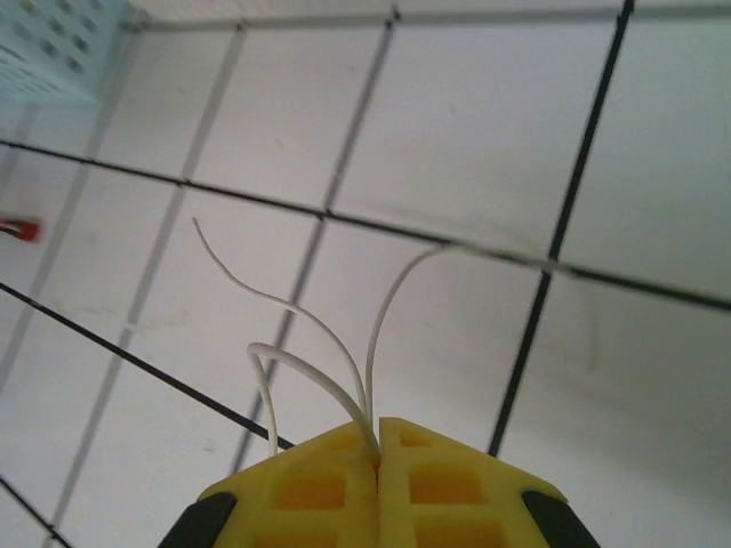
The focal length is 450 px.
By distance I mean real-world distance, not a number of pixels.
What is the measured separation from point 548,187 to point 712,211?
0.050 meters

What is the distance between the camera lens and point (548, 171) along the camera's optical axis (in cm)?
16.7

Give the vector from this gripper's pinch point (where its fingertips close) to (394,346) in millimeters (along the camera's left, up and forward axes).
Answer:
(-10, 8, 86)

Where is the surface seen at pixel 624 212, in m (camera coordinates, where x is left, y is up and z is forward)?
(-0.089, 0.023, 0.153)

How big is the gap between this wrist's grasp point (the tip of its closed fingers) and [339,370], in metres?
0.095

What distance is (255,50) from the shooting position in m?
0.252

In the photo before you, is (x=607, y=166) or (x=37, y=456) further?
(x=37, y=456)

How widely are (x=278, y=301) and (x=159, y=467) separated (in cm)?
10.2

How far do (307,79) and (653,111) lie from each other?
0.511ft

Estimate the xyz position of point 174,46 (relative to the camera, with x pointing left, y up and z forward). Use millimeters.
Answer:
(123, 149, 287)

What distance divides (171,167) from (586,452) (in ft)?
0.819

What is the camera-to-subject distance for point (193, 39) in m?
0.279

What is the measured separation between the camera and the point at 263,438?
0.641 ft

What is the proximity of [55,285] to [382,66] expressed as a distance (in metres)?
0.243

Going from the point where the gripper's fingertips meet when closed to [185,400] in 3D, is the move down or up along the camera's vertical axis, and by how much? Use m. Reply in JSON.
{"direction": "down", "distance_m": 0.025}

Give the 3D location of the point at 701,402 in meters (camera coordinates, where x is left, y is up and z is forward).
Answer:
(-0.100, -0.037, 0.133)

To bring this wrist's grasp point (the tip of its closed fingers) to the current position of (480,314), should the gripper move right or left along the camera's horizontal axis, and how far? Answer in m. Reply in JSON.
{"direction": "right", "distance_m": 0.040}

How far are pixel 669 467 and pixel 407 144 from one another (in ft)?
0.491

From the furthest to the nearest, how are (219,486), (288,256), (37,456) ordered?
(37,456)
(288,256)
(219,486)

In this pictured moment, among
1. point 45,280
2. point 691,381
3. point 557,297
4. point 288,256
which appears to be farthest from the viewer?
point 45,280

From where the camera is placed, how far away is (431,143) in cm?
19.1

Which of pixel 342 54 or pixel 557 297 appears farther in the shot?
pixel 342 54

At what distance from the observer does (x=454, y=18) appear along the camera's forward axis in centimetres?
20.0

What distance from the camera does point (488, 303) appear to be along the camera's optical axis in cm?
16.6

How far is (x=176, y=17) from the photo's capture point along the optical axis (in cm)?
26.7

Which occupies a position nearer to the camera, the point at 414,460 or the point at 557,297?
the point at 414,460

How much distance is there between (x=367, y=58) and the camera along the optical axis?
0.216m
